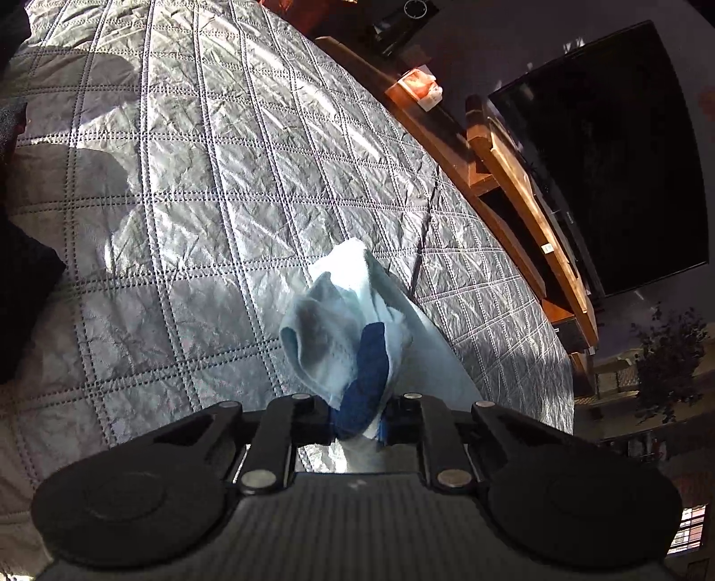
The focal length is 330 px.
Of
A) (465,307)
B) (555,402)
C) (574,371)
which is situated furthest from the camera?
(574,371)

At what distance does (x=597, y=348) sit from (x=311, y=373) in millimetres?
2361

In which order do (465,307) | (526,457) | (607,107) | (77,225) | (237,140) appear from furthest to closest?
(607,107)
(465,307)
(237,140)
(77,225)
(526,457)

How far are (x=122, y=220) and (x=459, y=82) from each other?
3.832 feet

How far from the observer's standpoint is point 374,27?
0.738 meters

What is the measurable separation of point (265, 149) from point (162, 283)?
0.136 meters

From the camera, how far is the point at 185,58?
200mm

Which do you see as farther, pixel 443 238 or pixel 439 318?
pixel 443 238

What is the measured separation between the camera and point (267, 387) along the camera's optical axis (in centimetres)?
18.4

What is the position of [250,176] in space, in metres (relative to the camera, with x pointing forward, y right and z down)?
(0.217, -0.075, -0.090)

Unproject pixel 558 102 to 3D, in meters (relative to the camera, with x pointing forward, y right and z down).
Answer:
(0.713, 0.599, -0.595)

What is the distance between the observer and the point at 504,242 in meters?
0.999

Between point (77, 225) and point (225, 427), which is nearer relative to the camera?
point (225, 427)

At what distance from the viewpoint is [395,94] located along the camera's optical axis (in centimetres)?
79.7

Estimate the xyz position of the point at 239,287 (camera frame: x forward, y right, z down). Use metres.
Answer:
(0.191, -0.069, -0.010)

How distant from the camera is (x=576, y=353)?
55.70 inches

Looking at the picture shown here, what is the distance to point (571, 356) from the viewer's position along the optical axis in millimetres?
1425

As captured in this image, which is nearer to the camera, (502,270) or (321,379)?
(321,379)

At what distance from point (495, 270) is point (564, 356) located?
390 millimetres

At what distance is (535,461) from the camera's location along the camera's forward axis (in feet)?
0.196

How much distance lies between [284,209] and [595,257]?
1.364 m

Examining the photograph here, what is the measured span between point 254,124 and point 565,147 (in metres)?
1.017

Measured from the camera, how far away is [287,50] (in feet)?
0.952
